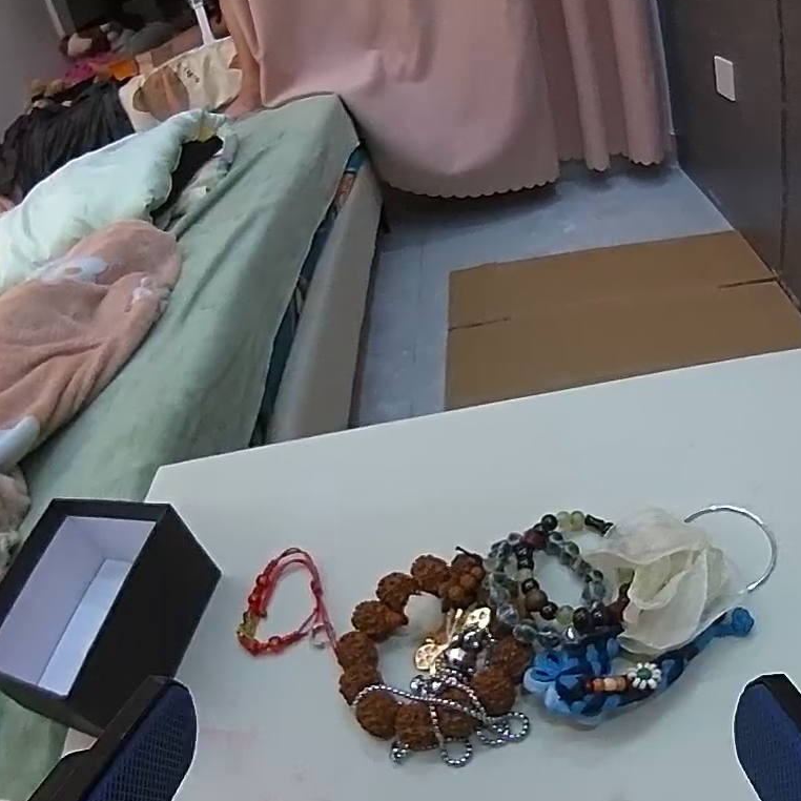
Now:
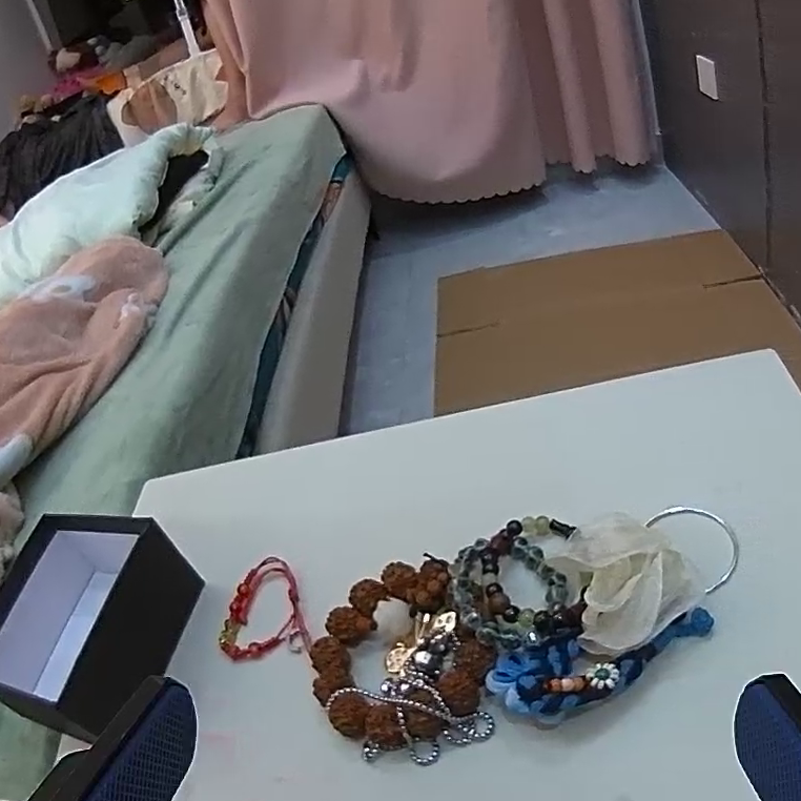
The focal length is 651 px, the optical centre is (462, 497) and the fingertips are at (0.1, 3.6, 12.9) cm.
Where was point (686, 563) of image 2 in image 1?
[727, 562]
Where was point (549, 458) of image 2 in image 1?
[576, 453]
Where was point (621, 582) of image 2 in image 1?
[663, 579]
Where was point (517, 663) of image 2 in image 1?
[556, 662]
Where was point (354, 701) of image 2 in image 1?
[383, 699]
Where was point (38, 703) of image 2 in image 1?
[44, 696]
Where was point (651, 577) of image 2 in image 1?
[695, 575]
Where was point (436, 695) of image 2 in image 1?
[471, 694]
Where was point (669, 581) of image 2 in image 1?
[712, 580]
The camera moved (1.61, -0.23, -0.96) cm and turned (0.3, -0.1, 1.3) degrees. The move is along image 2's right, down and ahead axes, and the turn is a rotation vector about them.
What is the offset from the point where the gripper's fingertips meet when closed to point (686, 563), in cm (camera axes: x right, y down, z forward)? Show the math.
In image 1: (727, 562)
Lens distortion: too large to triangulate
Depth by eye ≈ 26.6 cm
Right of the camera ≈ 9.6 cm
Down from the camera ≈ 2.8 cm
Offset = (right, down, depth) - fingertips = (9.6, 2.8, 26.6) - (0.1, 3.6, 12.9) = (9.5, -0.8, 13.7) cm
Between the fingers? no
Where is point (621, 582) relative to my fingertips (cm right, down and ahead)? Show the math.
In image 1: (663, 579)
Lens distortion: too large to triangulate
Depth by eye ≈ 25.6 cm
Right of the camera ≈ 6.4 cm
Down from the camera ≈ 3.4 cm
Offset = (right, down, depth) - fingertips = (6.4, 3.4, 25.6) - (0.1, 3.6, 12.9) = (6.3, -0.2, 12.7) cm
Between the fingers? no
